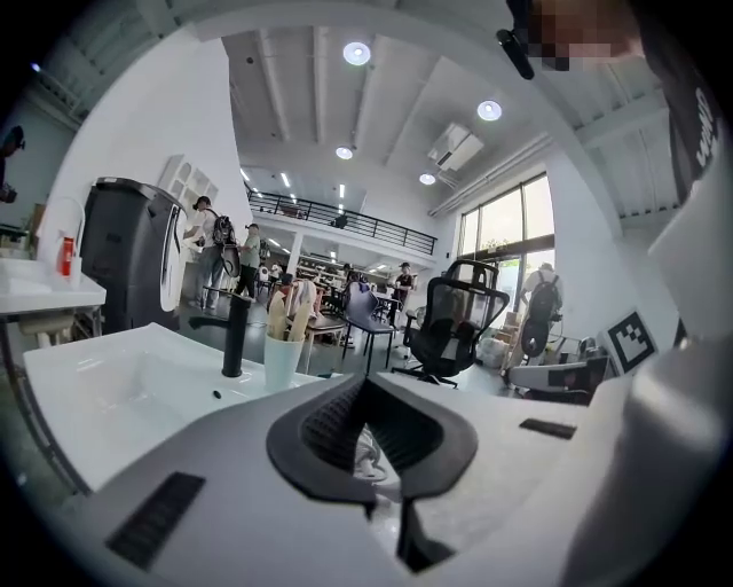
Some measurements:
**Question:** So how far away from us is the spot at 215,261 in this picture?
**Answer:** 187 centimetres

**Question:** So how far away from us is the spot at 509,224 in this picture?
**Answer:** 396 centimetres

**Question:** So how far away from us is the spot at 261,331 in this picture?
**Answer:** 187 centimetres

